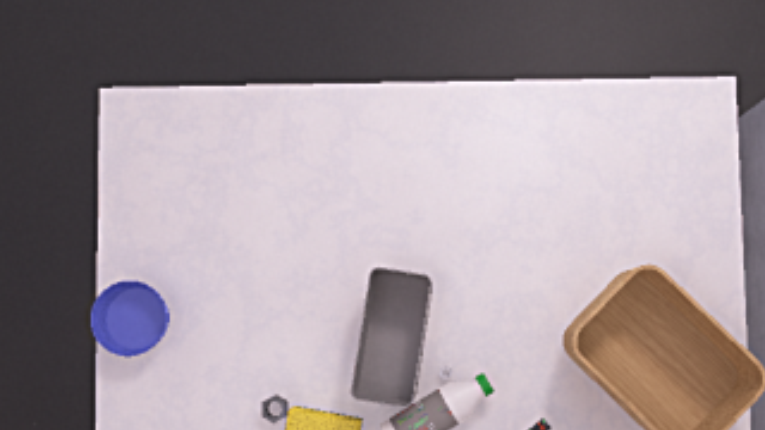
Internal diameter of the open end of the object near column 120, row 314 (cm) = 9.8
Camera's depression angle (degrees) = 81
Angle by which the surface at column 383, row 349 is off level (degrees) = 0
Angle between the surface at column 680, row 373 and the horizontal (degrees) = 0
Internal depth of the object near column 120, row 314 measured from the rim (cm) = 2.9
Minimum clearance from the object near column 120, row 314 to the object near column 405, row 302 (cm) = 25.7
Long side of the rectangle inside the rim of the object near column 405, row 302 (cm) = 16.6
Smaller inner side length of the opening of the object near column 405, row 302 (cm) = 7.6
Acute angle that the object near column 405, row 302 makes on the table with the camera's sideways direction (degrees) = 81
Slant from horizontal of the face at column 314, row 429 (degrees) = 0
